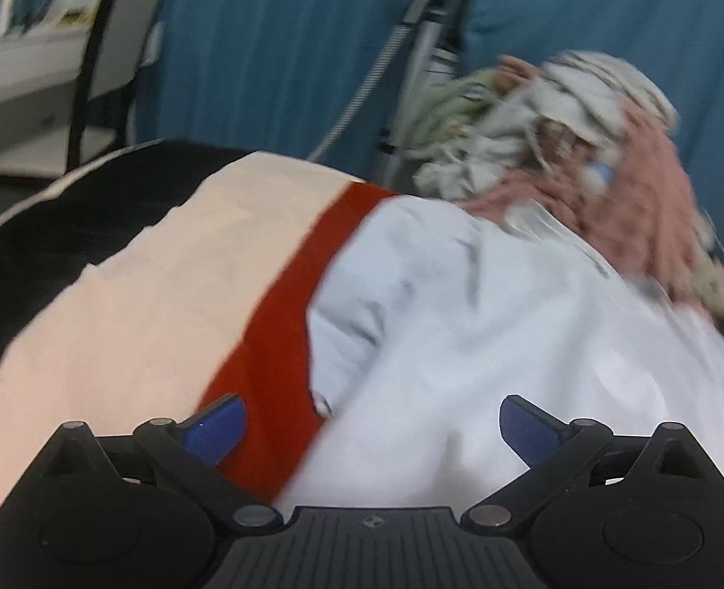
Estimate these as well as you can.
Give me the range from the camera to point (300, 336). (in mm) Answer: Approximately 235 mm.
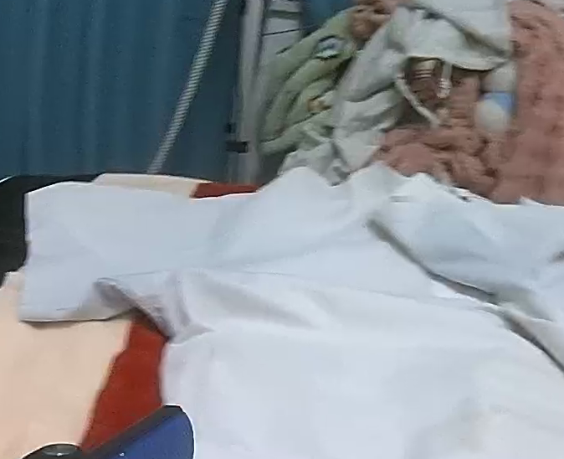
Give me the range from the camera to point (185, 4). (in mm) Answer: Approximately 1540 mm.
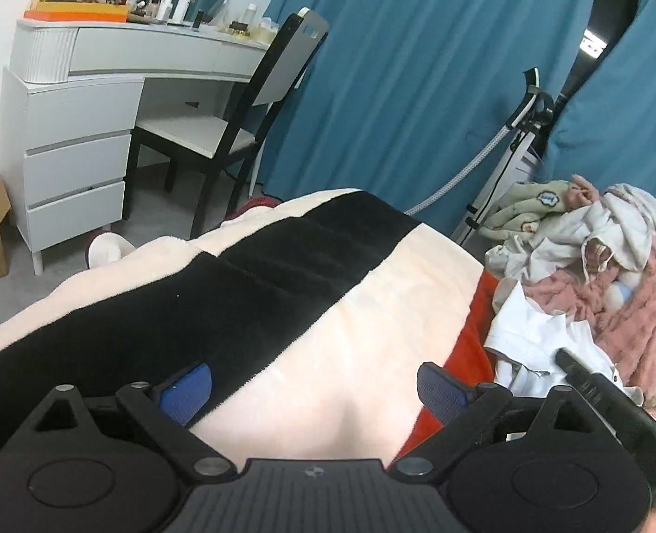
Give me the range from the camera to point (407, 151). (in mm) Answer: Approximately 1385 mm.
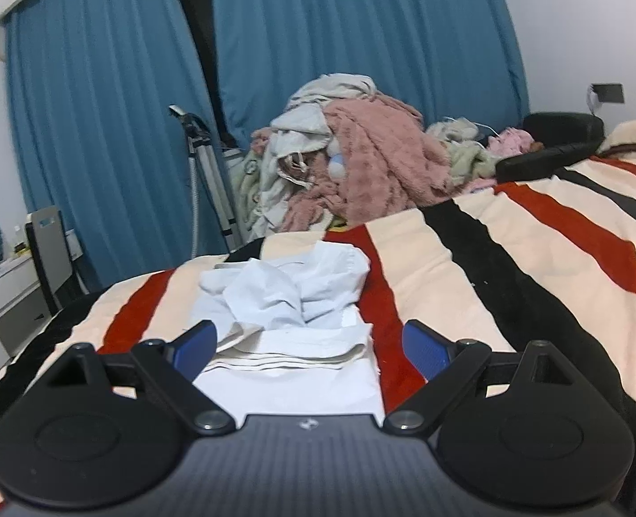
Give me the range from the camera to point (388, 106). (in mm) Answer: Approximately 1206 mm.
